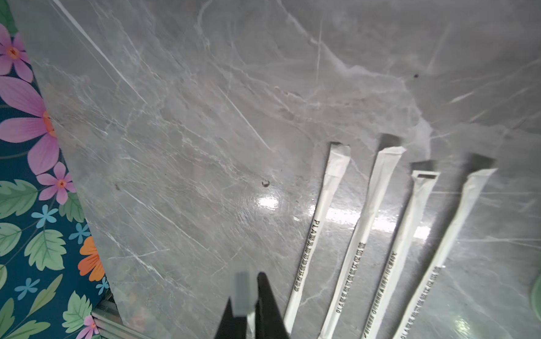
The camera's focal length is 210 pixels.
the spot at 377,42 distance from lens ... 13.5 cm.
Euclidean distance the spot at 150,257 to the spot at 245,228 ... 16.1 cm.
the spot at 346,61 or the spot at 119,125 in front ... The spot at 346,61.
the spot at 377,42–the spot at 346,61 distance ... 1.9 cm.
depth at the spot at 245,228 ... 21.6 cm.
